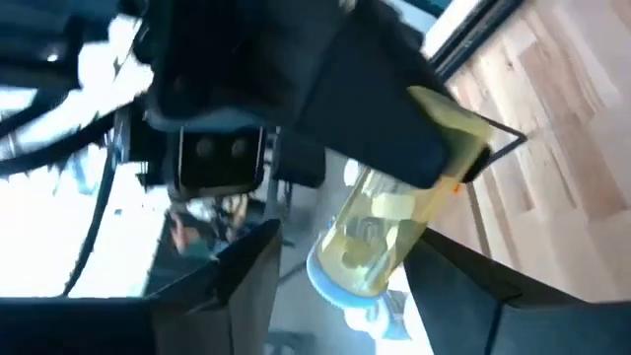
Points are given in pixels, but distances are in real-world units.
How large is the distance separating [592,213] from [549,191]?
0.057m

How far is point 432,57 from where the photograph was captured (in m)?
0.712

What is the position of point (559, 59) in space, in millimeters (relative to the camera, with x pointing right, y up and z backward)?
(339, 169, -443)

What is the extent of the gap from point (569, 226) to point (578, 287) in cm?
7.0

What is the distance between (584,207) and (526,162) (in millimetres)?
102

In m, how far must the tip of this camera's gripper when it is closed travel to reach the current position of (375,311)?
0.260

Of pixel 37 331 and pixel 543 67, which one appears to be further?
pixel 543 67

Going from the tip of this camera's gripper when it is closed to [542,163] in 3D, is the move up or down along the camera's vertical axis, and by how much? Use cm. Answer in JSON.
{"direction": "up", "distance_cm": 4.2}

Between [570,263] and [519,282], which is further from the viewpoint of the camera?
[570,263]

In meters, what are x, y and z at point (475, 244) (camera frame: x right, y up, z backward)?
(0.159, -0.064, -0.320)

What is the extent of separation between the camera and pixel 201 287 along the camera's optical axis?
0.062m

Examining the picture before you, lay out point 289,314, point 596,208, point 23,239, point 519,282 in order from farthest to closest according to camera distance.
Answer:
point 289,314
point 23,239
point 596,208
point 519,282

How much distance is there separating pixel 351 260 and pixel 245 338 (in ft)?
0.131

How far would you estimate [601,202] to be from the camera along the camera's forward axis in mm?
355

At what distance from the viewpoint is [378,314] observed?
0.334 metres

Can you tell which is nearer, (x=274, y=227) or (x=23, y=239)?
(x=274, y=227)

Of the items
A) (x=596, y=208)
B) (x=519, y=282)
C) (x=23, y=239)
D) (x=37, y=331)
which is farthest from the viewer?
(x=23, y=239)

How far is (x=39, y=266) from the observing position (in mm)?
2318

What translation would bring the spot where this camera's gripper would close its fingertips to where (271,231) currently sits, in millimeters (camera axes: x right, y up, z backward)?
(-23, 4, 17)

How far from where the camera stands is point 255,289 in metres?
0.074

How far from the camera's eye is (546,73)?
45.6cm

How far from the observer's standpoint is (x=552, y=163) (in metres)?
0.417

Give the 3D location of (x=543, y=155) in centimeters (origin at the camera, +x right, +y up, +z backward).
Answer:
(30.8, 3.4, -43.1)

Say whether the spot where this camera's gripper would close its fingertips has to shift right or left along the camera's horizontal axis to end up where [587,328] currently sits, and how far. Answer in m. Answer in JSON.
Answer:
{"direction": "right", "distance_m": 0.025}

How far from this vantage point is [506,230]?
45.8 cm

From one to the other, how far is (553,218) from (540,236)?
0.091 feet

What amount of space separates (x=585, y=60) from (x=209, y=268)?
531 millimetres
